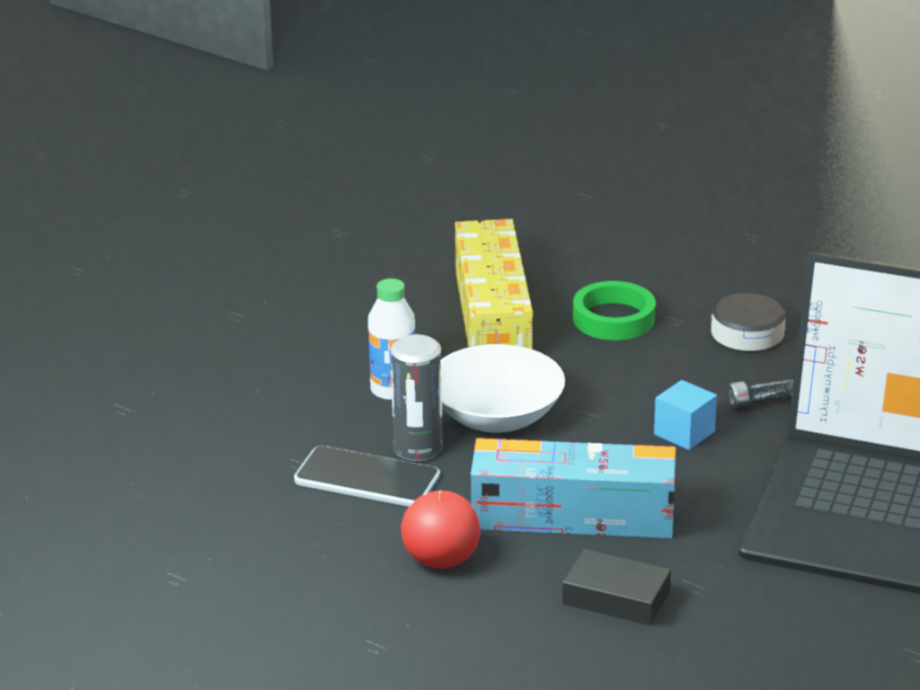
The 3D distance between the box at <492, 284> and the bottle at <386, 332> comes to 0.18 metres.
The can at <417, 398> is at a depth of 2.59 metres.
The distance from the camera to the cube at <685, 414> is 2.63 metres.
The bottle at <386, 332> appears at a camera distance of 2.70 metres.
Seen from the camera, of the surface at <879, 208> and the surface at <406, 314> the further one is the surface at <879, 208>.
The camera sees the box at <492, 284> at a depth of 2.82 metres.
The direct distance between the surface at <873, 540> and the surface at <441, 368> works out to 0.53 metres.
